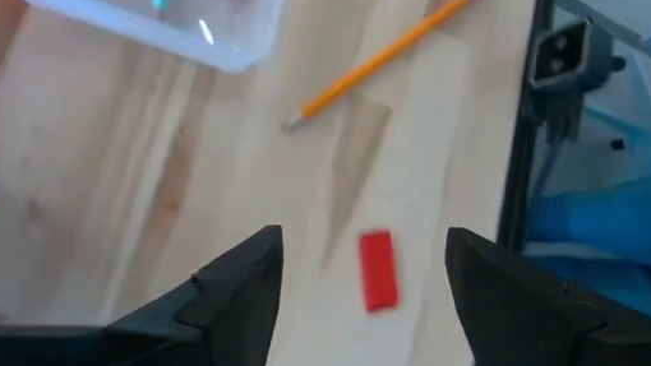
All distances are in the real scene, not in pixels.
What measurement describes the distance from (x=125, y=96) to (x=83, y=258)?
3.52 inches

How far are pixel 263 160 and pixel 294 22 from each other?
9.3 centimetres

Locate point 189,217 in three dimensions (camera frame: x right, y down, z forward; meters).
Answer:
(-0.077, 0.019, 0.235)

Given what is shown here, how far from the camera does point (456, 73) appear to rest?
0.303m

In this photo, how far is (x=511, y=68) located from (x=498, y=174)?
0.285 feet

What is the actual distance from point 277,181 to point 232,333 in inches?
7.36

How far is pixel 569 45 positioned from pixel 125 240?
0.316m

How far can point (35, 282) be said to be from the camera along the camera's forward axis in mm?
209

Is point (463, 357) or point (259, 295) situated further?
point (463, 357)

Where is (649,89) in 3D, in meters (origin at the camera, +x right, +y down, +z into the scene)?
(1.220, -0.351, 1.507)

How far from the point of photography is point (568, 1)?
4.960ft

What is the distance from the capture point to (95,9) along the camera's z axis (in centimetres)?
20.3

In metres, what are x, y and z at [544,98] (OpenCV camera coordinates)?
(0.166, -0.064, 0.306)

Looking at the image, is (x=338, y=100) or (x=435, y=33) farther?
(x=435, y=33)

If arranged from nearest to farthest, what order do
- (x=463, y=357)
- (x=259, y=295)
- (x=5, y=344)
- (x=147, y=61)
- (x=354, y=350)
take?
(x=5, y=344)
(x=259, y=295)
(x=147, y=61)
(x=354, y=350)
(x=463, y=357)

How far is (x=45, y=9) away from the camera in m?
0.220

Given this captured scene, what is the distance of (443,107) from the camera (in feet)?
0.972

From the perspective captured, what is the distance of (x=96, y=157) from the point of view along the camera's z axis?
0.222 m

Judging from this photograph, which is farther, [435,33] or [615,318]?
[435,33]

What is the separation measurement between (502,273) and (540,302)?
1.1 centimetres

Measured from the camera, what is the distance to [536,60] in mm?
310

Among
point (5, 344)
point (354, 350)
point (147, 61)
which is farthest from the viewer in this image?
point (354, 350)

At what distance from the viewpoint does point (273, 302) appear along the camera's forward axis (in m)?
0.095
